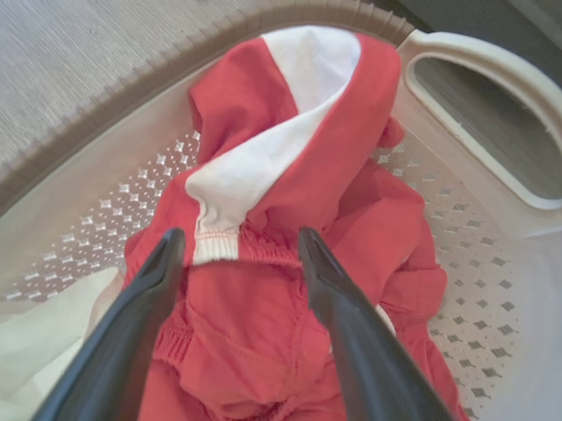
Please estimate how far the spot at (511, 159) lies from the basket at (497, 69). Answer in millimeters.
Around 294 millimeters.
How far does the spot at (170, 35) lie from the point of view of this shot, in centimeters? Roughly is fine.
The depth is 30 centimeters.
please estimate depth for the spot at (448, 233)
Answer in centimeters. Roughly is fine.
Close to 20 centimeters.
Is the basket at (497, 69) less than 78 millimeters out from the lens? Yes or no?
no
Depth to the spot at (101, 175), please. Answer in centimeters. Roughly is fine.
Maybe 12 centimeters.
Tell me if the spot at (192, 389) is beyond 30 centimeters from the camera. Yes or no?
no
